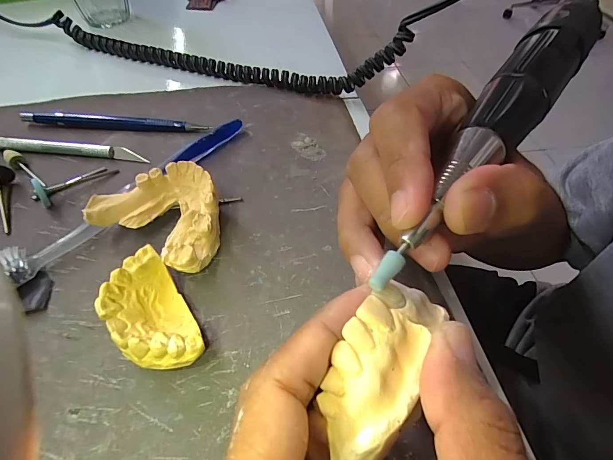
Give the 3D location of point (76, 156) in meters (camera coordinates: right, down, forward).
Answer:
(-0.158, -0.051, 0.234)

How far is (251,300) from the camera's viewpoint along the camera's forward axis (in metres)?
0.171

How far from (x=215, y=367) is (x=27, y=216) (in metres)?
0.152

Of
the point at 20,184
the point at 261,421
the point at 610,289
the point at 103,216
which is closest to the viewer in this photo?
the point at 261,421

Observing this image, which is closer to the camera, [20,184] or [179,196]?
[179,196]

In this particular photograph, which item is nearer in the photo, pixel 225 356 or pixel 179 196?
pixel 225 356

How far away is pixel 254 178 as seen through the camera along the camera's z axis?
8.86 inches

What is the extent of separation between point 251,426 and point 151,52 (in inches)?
13.44

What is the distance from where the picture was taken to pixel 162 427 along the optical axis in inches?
5.33

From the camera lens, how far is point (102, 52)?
1.085 ft

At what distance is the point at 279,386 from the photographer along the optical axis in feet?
0.286

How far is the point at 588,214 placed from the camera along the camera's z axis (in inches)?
11.12

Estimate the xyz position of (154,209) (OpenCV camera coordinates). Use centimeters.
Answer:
(-8.5, -1.1, 19.1)

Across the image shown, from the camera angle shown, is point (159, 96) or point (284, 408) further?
point (159, 96)

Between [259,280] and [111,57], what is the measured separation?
0.298 metres

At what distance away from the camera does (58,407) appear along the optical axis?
0.455ft

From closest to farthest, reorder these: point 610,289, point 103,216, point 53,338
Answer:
1. point 53,338
2. point 103,216
3. point 610,289

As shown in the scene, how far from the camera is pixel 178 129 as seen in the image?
25.3 centimetres

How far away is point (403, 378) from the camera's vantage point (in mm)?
95

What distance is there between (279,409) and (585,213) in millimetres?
323

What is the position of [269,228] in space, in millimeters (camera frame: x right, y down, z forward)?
(-22, -1, 200)

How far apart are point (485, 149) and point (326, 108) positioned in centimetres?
17.8

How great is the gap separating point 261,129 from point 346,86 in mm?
80
